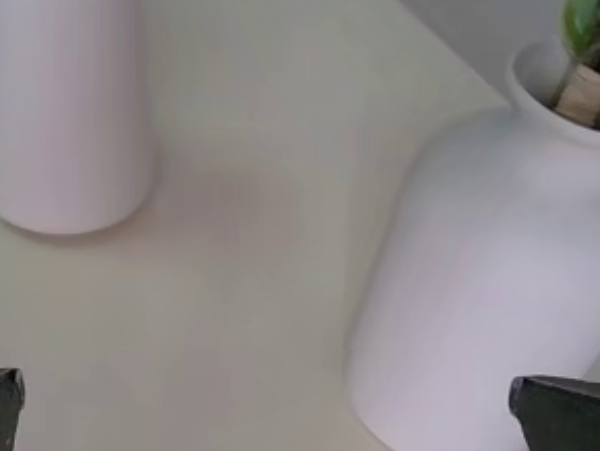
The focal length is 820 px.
In this image, the depth of the spot at pixel [79, 325] is roughly 31.0 cm.
By my estimate, the spot at pixel [280, 205] is 38.3 cm from the camera.
Between the spot at pixel [38, 69] and the spot at pixel [346, 298], the one closer to the camera is the spot at pixel [38, 69].
A string stretched from the spot at pixel [87, 356] to the spot at pixel [346, 298] would measure 11.2 cm.
From the lens, the spot at pixel [530, 141] is about 22.9 cm away.
The depth at the spot at pixel [181, 174] is 38.5 cm.
The 3D distance between the spot at pixel [79, 325] and the spot at pixel [38, 69] comes to 9.7 cm.
